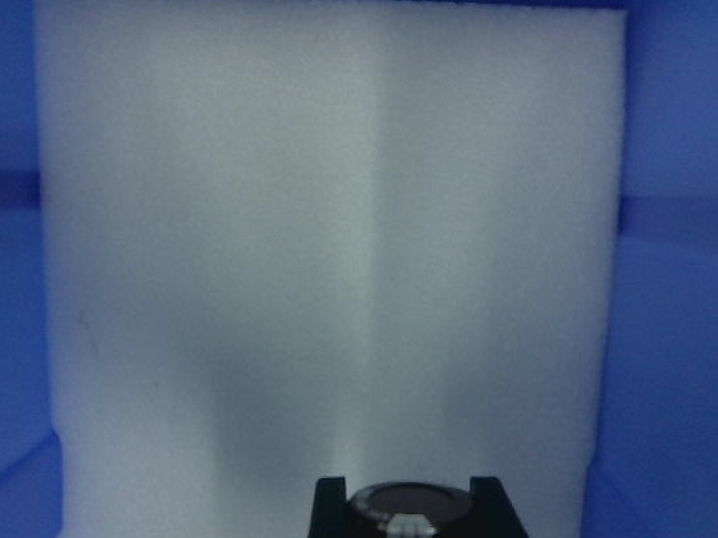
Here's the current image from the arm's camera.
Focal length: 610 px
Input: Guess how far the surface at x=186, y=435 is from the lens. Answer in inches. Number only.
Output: 8.6
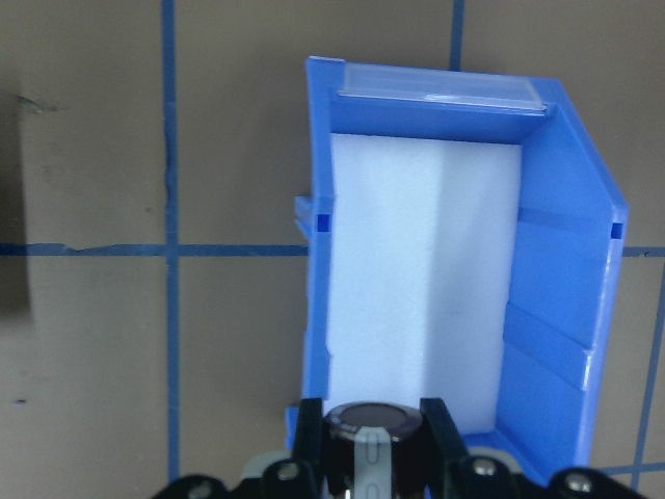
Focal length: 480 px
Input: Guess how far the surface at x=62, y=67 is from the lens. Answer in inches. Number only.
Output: 14.3
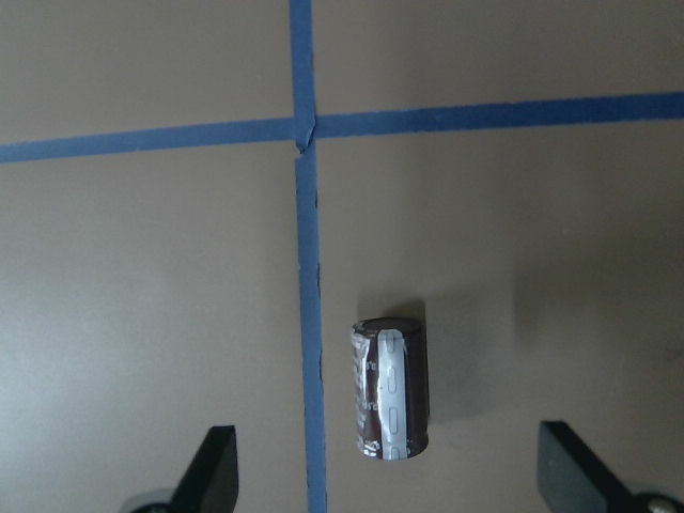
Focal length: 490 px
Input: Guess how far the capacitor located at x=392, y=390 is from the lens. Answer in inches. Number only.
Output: 7.6
